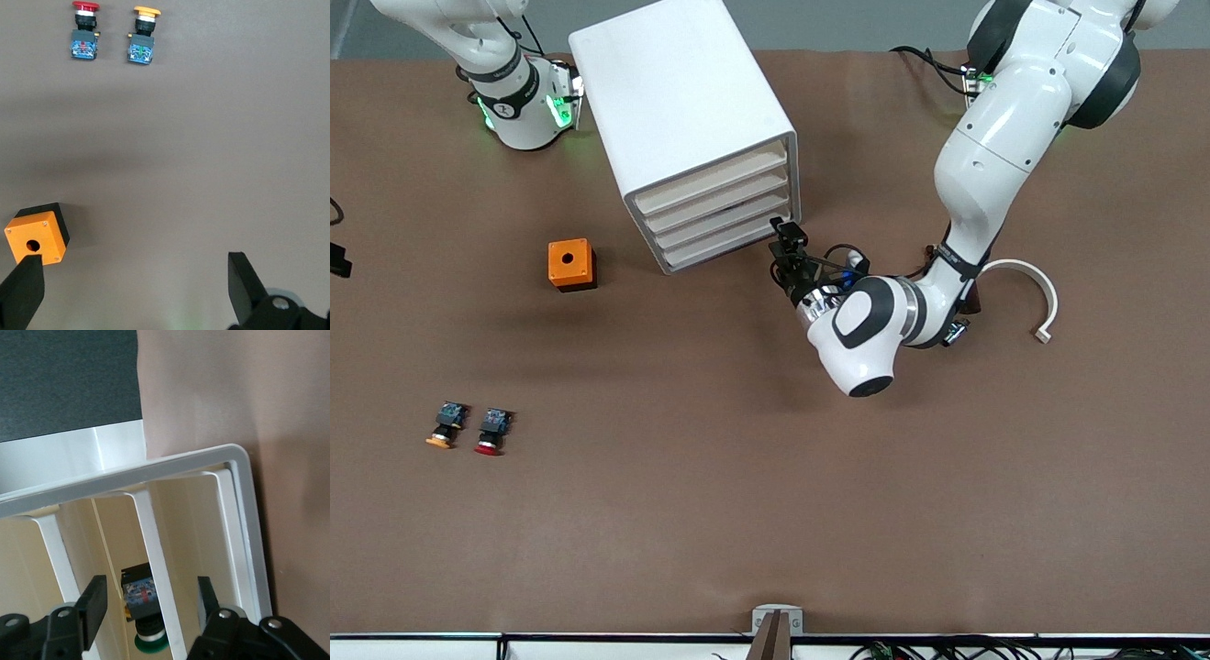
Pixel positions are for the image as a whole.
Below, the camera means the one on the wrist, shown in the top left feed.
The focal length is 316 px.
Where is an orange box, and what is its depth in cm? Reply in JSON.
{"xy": [38, 234], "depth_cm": 49.1}
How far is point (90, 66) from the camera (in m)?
0.48
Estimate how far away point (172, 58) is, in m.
0.48
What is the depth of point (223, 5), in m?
0.47
